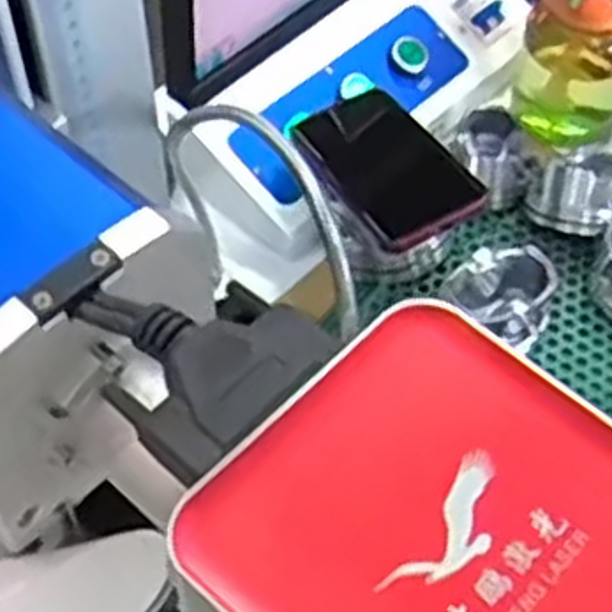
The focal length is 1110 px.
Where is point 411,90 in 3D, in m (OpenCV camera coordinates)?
(0.085, -0.172, 0.881)

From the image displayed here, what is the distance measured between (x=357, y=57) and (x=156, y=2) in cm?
37.9

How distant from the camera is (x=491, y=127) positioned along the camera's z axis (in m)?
0.840

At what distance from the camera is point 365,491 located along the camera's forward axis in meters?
0.270

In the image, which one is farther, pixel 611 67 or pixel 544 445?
pixel 611 67

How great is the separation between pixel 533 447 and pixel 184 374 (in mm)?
94

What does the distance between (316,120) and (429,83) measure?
11.1 cm

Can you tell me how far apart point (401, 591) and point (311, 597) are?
0.069 ft

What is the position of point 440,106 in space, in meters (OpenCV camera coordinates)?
(0.110, -0.164, 0.901)

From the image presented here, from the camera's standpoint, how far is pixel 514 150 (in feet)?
2.666

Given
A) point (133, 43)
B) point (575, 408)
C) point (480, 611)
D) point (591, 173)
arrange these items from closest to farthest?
point (480, 611) < point (575, 408) < point (133, 43) < point (591, 173)

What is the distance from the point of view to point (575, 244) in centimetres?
80.0

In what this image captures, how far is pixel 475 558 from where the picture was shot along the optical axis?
26.0 cm

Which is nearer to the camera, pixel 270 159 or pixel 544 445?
pixel 544 445

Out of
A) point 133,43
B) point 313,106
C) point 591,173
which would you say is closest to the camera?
point 133,43

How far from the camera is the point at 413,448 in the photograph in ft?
0.912

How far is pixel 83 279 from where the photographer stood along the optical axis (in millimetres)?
324

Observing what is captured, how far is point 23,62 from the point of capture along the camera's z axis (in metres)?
0.463

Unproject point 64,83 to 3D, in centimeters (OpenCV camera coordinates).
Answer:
(-10.4, -9.6, 48.5)

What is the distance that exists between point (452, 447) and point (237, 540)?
0.193 feet

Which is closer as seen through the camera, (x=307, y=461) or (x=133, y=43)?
(x=307, y=461)

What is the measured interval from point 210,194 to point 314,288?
105 mm

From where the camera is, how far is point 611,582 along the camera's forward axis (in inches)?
10.13
